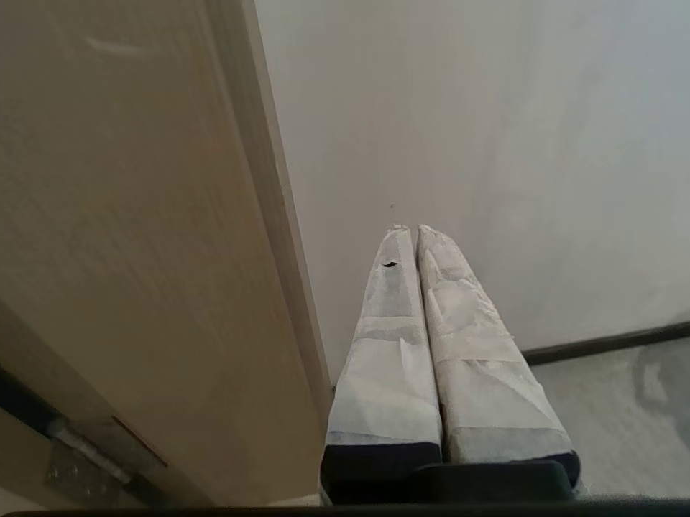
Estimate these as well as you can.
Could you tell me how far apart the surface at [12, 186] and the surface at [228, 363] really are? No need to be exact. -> The Euclidean distance from the surface at [12, 186] to the surface at [228, 363] measures 21 cm.
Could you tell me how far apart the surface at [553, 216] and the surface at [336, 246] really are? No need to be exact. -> The Euclidean distance from the surface at [553, 216] to the surface at [336, 246] measures 27 cm.
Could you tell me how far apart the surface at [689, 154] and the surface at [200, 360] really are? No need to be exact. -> The Euclidean distance from the surface at [689, 154] to the surface at [200, 360] measures 57 cm.
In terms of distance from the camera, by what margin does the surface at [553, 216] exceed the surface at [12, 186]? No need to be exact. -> The range offset of the surface at [553, 216] beyond the surface at [12, 186] is 32 cm.
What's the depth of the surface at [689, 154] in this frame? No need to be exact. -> The distance from the camera to the surface at [689, 154] is 52 cm.
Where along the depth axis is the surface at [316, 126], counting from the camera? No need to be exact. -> The photo places the surface at [316, 126] at a depth of 42 cm.
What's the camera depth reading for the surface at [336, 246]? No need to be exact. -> The surface at [336, 246] appears at a camera distance of 54 cm.
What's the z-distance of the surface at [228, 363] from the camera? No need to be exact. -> From the lens, the surface at [228, 363] is about 40 cm away.
